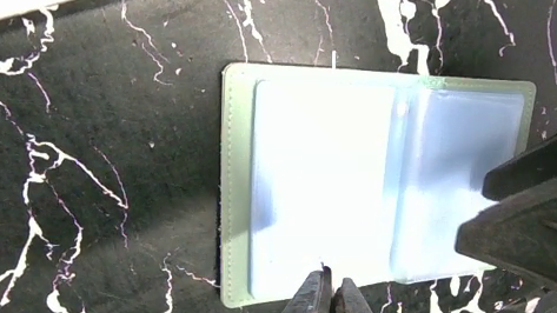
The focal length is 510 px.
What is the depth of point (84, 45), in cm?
17.3
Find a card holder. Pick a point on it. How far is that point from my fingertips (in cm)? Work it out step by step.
Where the fingertips would meet: at (331, 282), depth ≈ 14.9 cm
Card holder: at (360, 151), depth ≈ 22.7 cm
Ahead = object depth - fingertip depth = 22.7 - 14.9 = 7.8 cm
Right of the fingertips ≈ 1.2 cm
Down from the fingertips ≈ -4.9 cm
Total distance = √(ahead² + right² + down²) = √(7.8² + 1.2² + (-4.9)²) = 9.3 cm
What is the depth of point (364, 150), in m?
0.228
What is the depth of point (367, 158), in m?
0.230
